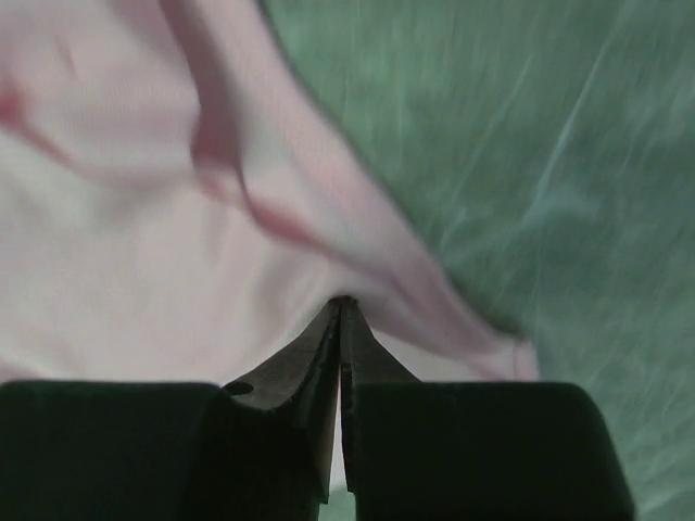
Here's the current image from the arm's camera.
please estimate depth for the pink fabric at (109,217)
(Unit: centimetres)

14.1 centimetres

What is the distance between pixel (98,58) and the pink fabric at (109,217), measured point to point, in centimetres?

5.0 centimetres

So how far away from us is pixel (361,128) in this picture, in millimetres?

126 millimetres

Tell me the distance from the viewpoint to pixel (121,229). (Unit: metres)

0.143 metres

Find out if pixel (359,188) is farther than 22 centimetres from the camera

No

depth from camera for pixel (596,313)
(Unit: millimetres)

155 millimetres

